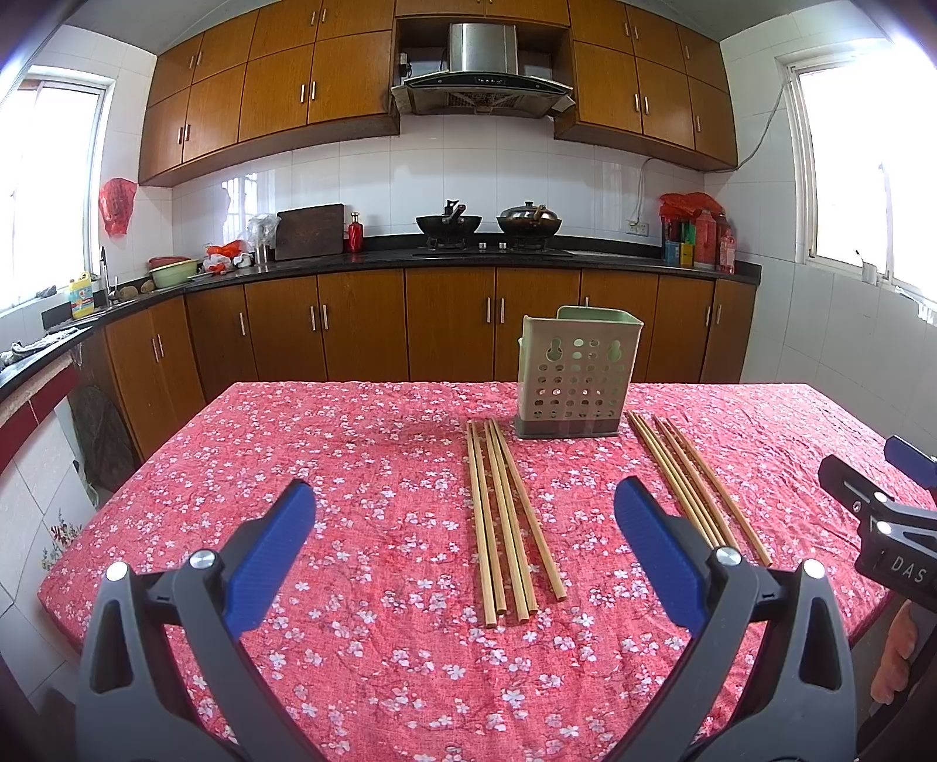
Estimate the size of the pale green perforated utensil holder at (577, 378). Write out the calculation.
Actual size ~ 15.7 cm
Opposite edges: (575, 438), (582, 306)
Size in the image = sqrt((582 - 575)**2 + (438 - 306)**2) = 132 px
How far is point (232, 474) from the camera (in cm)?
32.2
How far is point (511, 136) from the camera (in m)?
1.690
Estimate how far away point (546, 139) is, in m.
1.704
